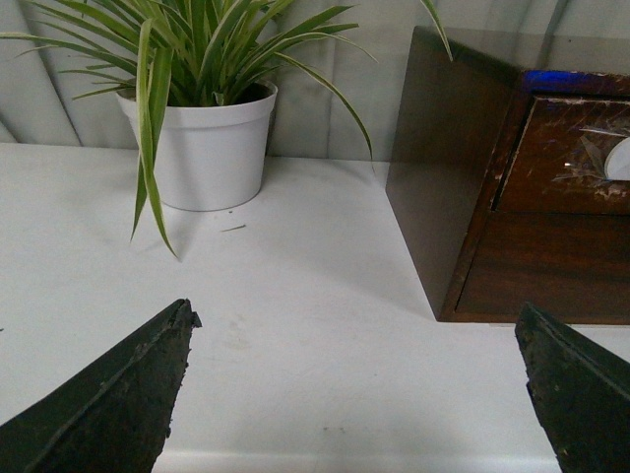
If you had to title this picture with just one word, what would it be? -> Tabletop
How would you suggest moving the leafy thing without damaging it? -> grip the pot, not the leaves
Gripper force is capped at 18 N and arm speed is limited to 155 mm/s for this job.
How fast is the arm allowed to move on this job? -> up to 155 mm/s
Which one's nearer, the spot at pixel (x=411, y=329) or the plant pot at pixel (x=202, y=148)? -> the spot at pixel (x=411, y=329)
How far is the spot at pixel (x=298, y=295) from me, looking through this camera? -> 364 mm
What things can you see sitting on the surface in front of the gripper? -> a potted plant and a wooden box
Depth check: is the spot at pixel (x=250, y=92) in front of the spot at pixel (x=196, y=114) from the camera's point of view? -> no
